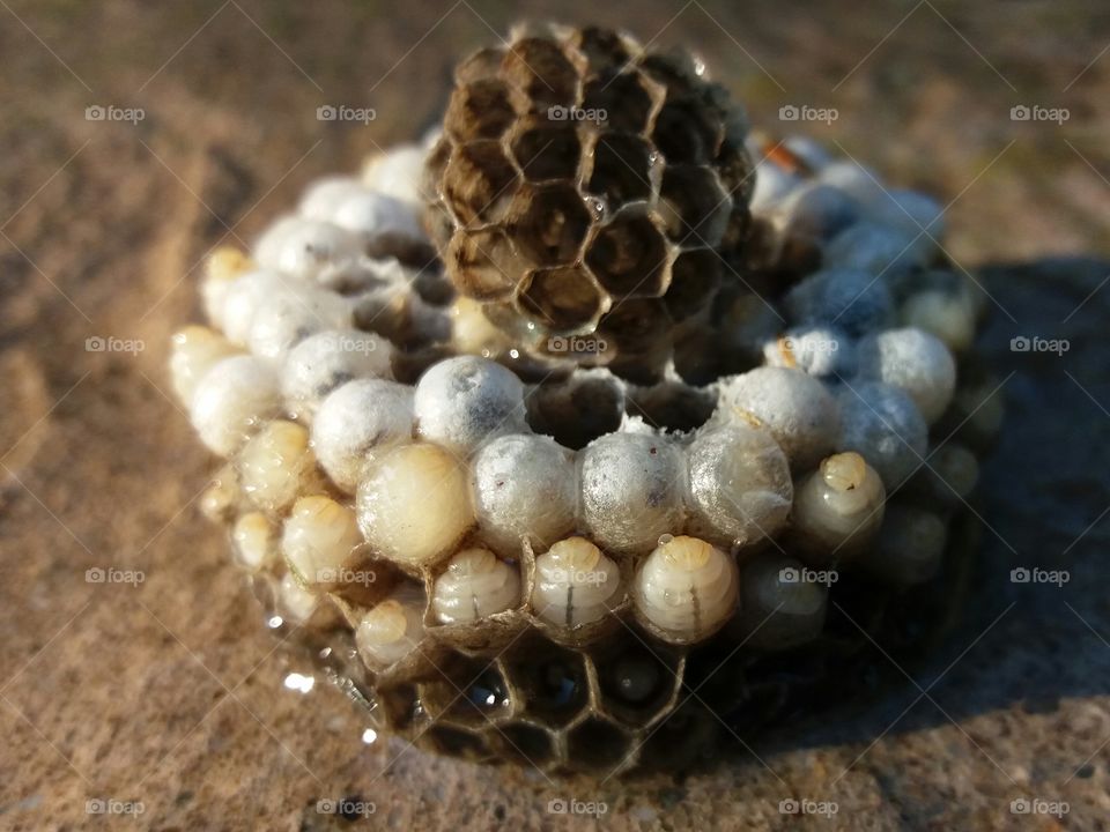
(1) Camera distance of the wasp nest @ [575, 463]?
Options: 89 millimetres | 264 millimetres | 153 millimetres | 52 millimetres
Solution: 89 millimetres
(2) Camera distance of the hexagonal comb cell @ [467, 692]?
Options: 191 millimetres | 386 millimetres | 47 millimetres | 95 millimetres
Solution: 95 millimetres
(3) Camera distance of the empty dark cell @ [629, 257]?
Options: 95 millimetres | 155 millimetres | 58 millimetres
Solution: 95 millimetres
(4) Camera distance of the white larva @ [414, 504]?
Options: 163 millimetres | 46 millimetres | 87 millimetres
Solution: 87 millimetres
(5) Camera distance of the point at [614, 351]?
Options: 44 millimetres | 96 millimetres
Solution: 96 millimetres
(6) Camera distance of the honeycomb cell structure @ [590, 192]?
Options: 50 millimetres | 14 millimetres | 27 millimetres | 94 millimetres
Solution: 94 millimetres
